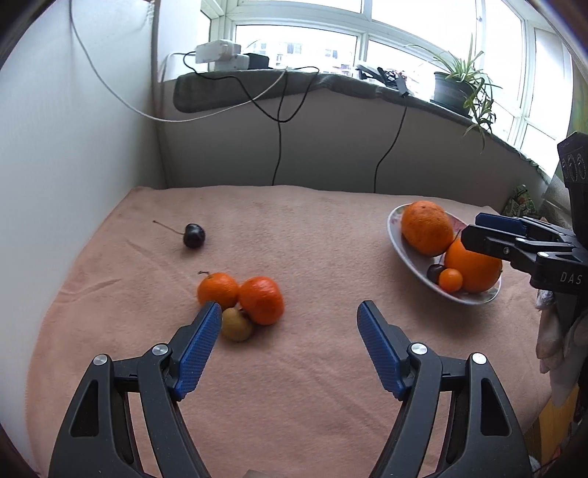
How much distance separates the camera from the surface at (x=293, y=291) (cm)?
21.0 cm
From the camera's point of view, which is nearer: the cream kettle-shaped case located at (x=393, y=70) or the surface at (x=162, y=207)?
Not in frame
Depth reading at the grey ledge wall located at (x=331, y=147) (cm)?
44.2 cm
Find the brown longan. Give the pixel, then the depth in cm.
(x=237, y=328), 16.1 cm
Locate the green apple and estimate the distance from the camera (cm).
No green apple in this image
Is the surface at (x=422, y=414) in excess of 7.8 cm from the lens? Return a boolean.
False
